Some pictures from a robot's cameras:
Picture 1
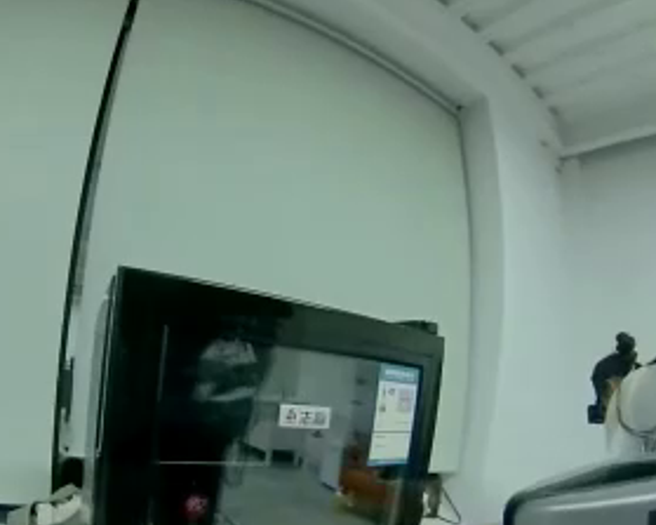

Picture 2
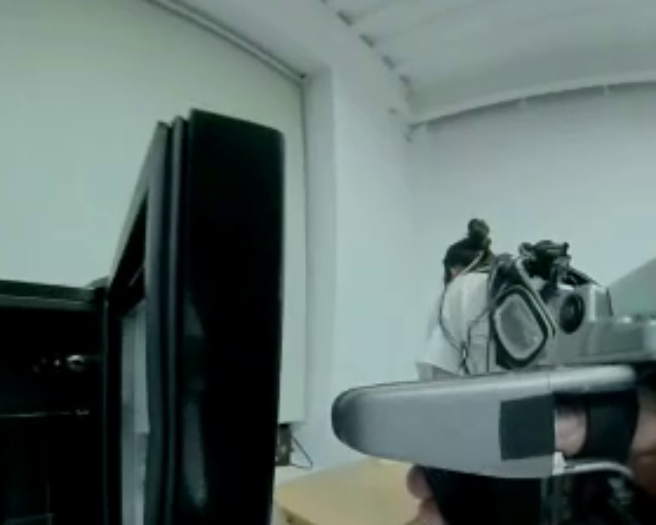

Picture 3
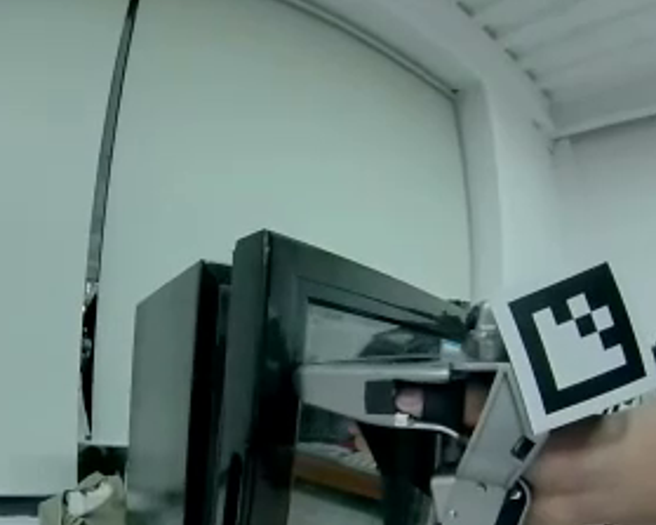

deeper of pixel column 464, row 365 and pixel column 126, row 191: Pixel column 126, row 191
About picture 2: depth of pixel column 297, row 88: 221 cm
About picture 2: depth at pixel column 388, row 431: 12 cm
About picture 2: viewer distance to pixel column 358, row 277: 198 cm
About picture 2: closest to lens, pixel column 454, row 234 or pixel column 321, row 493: Pixel column 321, row 493
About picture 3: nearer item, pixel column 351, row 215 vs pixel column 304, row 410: Pixel column 304, row 410
